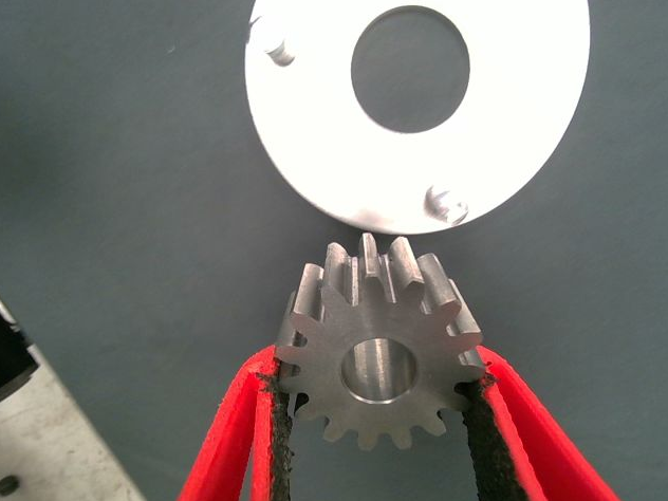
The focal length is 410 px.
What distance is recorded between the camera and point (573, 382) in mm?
209

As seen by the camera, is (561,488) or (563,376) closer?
(561,488)

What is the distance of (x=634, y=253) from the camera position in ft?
0.614

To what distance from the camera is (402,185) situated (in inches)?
7.22

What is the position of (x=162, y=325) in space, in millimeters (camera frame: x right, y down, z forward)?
(-94, 41, 221)

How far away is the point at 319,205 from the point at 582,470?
0.480 ft

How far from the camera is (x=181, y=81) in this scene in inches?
7.21

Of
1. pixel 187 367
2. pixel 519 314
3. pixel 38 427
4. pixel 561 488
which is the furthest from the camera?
pixel 38 427

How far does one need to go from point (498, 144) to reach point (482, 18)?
50 millimetres

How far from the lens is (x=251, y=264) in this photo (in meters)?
0.205

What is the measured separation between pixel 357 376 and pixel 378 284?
0.024 m

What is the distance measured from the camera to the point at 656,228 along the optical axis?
0.601ft

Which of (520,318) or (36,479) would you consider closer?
(520,318)

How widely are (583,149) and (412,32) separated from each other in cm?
8.9

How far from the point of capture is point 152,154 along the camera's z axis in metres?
0.194

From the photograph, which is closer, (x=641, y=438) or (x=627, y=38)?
(x=627, y=38)

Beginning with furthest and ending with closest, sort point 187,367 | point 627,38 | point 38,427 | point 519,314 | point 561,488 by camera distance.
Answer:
1. point 38,427
2. point 187,367
3. point 519,314
4. point 627,38
5. point 561,488

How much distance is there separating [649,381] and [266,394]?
0.729ft

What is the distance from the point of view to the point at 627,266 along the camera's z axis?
189mm

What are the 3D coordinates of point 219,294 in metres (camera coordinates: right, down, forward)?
(-0.060, 0.023, 0.212)

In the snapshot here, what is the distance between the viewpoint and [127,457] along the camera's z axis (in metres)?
0.253

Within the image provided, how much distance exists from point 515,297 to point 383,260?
13.3 cm

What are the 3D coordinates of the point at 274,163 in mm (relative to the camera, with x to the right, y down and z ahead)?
(-27, -39, 186)
